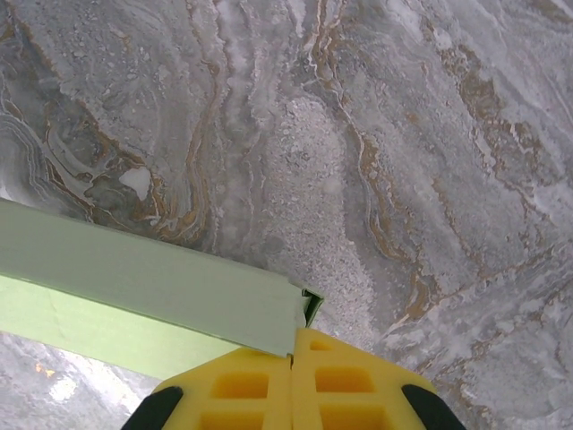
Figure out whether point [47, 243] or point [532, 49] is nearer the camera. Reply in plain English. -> Point [47, 243] is nearer.
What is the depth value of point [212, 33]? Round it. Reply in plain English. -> It's 24 cm away.
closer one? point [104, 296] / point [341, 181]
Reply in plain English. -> It looks like point [104, 296] is nearer.
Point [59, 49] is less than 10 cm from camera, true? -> No.
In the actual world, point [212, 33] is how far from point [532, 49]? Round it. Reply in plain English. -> Around 23 cm.
